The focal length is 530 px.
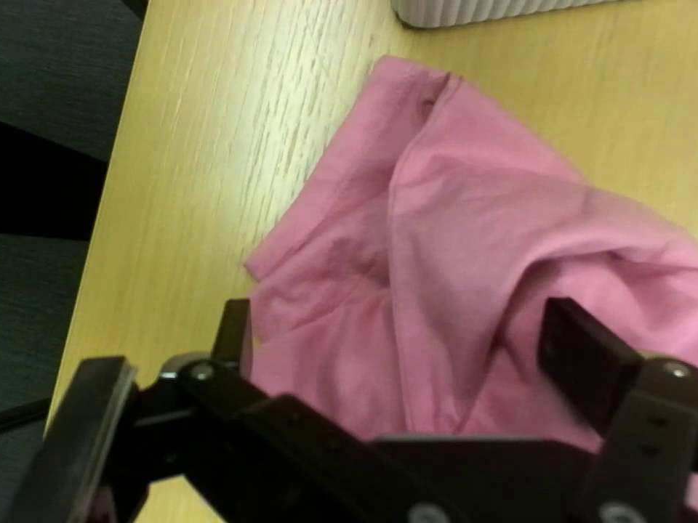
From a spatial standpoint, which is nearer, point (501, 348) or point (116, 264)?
point (501, 348)

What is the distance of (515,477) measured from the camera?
0.089m

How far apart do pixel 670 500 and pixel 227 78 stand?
0.712ft

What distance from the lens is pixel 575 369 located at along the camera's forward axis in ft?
0.486

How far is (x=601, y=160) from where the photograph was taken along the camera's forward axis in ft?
0.723

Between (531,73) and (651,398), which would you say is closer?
(651,398)

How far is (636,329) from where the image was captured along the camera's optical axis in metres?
0.174

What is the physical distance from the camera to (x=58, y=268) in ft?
3.341

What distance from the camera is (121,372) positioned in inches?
4.25

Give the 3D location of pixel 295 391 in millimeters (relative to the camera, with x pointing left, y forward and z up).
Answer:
(22, 212, -52)

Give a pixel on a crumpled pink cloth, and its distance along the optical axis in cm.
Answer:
[457, 240], 18.3 cm

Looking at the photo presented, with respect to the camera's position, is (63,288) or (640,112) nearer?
(640,112)

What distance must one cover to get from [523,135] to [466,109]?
24 mm

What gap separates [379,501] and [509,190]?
0.461 feet

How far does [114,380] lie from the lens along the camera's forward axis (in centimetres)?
10.3

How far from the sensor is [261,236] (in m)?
0.231

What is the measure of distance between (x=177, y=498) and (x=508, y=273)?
17.2 cm

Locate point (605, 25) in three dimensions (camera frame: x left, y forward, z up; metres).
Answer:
(-0.101, 0.222, 0.094)
